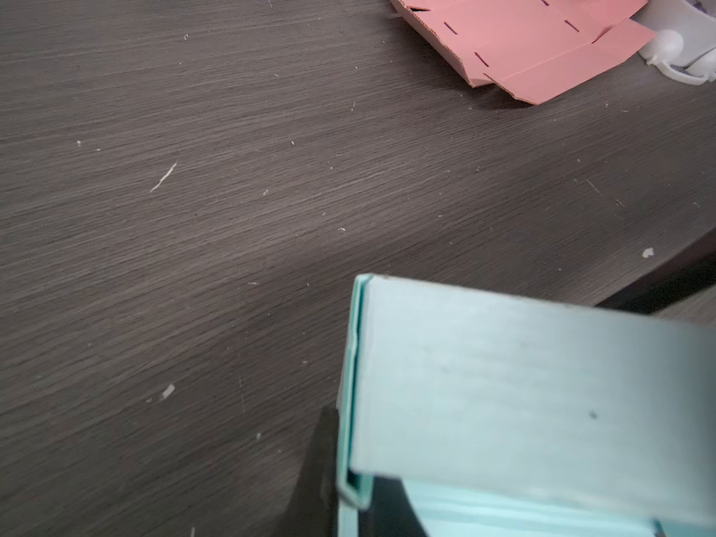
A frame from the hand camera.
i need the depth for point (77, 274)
approximately 150 mm

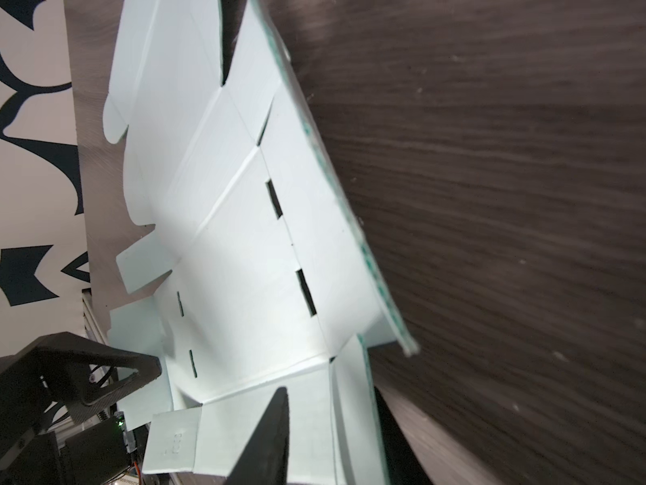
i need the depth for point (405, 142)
approximately 90 mm

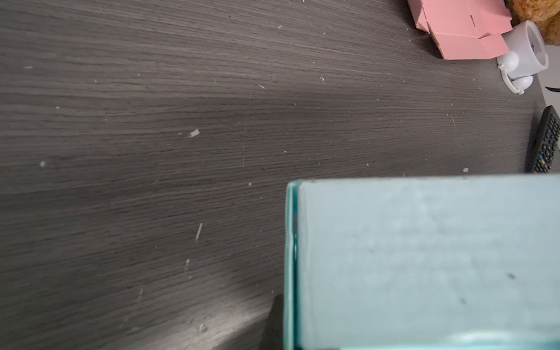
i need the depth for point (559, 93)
approximately 509 mm

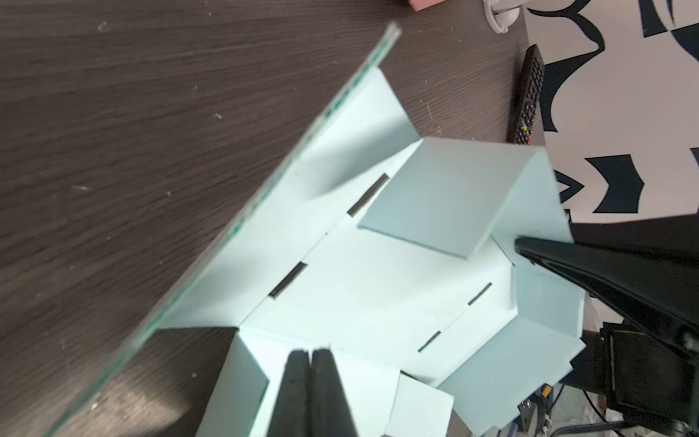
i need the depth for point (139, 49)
approximately 119 mm

